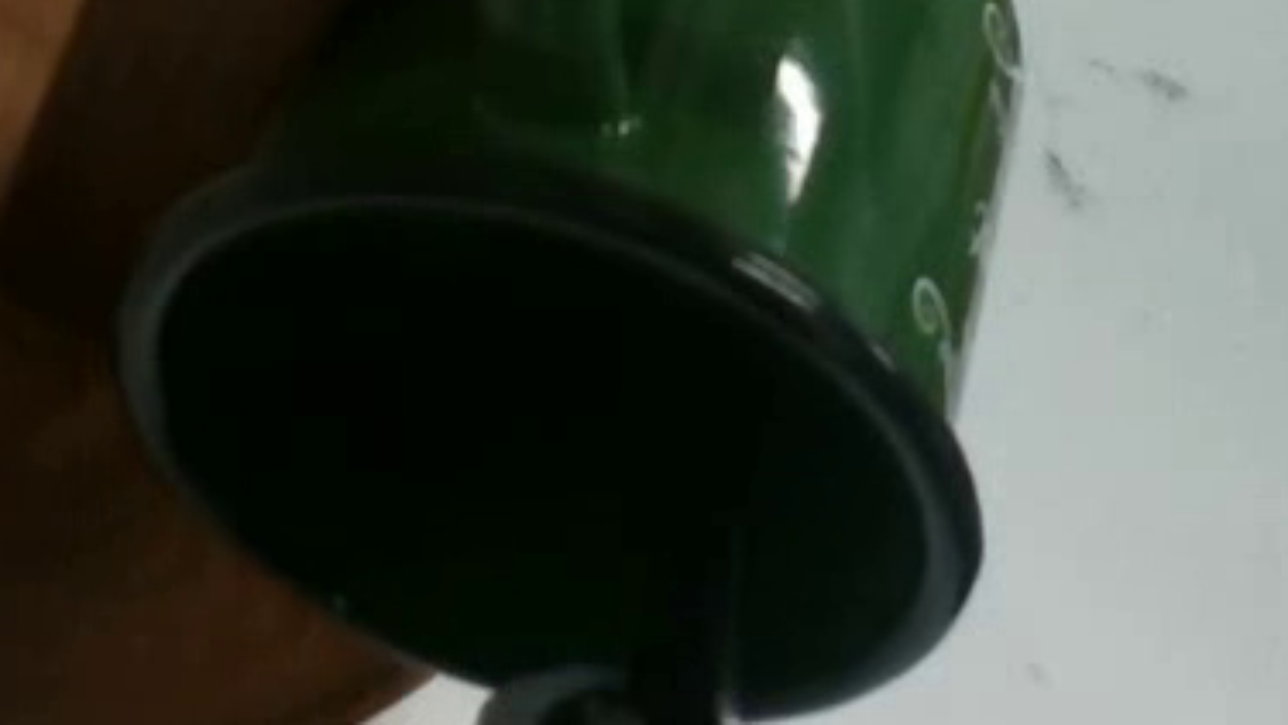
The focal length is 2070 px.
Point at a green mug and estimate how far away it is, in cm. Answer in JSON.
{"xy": [585, 280], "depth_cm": 24.6}
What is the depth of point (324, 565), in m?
0.24
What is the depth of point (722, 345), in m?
0.24
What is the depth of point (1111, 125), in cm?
41.1
